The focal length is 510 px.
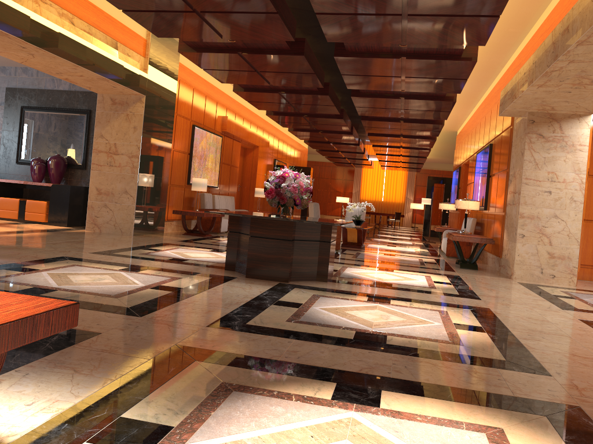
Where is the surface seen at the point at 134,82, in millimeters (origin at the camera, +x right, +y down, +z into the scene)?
(-3009, -2200, 9506)

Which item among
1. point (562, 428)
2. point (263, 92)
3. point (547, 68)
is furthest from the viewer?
point (263, 92)

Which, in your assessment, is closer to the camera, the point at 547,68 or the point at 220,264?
the point at 547,68

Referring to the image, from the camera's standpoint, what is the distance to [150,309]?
4.04 meters

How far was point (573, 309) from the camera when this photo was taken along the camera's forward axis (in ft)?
19.2

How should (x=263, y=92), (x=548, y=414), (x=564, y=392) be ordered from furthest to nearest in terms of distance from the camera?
(x=263, y=92), (x=564, y=392), (x=548, y=414)

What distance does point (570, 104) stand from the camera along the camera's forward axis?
7.58m

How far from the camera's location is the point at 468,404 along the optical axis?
2.59 m

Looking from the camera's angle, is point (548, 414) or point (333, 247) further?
point (333, 247)

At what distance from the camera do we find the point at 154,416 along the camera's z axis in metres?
2.13

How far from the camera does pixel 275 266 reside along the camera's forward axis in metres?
5.96

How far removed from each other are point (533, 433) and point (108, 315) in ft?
9.22

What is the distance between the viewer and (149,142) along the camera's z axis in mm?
10280

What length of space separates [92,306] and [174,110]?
25.9ft

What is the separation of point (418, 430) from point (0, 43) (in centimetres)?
732

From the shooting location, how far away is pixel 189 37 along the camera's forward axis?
25.4 ft

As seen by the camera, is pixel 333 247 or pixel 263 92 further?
pixel 263 92

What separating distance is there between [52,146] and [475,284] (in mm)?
9376

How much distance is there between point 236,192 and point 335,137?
12.7 ft

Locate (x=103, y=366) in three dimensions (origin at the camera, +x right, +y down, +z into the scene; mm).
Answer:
(-1005, 859, 2671)

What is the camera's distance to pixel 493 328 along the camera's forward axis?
447 cm

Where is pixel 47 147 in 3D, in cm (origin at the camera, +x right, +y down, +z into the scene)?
(-559, -121, 1153)

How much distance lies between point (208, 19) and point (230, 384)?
553cm
